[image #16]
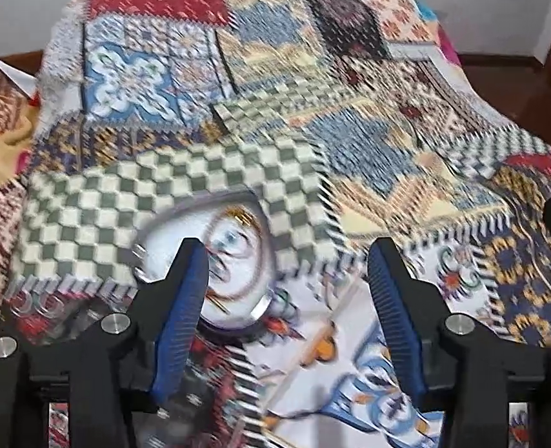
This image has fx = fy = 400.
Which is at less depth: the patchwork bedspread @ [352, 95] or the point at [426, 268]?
point at [426, 268]

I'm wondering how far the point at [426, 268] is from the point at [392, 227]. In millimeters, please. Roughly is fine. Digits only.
45

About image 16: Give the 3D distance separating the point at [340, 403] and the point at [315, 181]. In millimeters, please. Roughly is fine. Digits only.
165

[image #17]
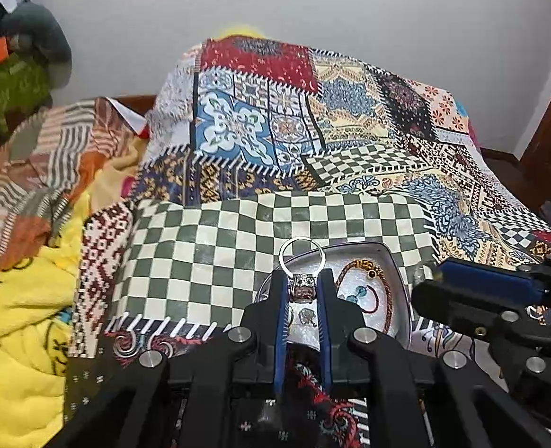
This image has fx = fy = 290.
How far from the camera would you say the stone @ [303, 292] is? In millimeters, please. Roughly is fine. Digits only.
130

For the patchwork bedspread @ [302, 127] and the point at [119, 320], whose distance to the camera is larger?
patchwork bedspread @ [302, 127]

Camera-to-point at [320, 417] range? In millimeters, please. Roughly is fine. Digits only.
147

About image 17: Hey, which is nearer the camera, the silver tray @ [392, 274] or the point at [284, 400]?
point at [284, 400]

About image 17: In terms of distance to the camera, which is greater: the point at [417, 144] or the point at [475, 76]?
point at [475, 76]

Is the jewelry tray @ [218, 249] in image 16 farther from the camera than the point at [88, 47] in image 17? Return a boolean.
False

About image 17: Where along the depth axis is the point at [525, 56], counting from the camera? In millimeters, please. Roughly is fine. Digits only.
1083

